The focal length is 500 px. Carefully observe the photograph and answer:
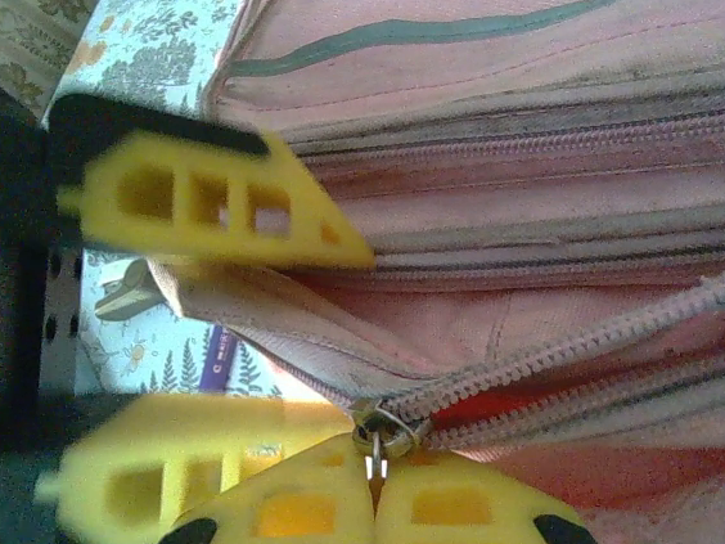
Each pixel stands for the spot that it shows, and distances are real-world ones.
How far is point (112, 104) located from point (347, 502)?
7.8 cm

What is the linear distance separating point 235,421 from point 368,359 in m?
0.031

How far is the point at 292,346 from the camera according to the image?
10.6 cm

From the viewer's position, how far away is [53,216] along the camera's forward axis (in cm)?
8.5

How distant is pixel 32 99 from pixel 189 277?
659 mm

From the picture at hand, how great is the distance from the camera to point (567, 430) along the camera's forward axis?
9.2 cm

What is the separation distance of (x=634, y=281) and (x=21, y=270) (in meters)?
0.132

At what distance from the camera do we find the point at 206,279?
4.89 inches

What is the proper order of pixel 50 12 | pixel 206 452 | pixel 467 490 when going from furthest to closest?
pixel 50 12
pixel 206 452
pixel 467 490

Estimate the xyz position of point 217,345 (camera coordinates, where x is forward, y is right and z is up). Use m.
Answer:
(0.332, -0.095, -0.048)

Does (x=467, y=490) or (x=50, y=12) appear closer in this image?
(x=467, y=490)

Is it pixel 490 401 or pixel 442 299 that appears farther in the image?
pixel 442 299

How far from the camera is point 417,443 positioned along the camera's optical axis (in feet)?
0.265

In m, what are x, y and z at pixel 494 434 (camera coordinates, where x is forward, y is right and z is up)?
(0.090, 0.024, -0.029)

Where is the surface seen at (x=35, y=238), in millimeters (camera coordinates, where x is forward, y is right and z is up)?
(84, -55, 6)

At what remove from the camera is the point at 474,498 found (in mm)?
70

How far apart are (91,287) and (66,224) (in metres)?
0.389

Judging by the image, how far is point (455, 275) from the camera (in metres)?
0.121

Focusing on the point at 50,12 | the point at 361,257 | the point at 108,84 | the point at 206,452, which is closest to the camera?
the point at 206,452

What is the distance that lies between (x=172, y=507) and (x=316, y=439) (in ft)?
0.097

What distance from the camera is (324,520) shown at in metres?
0.070

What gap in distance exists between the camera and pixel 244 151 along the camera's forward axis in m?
0.102
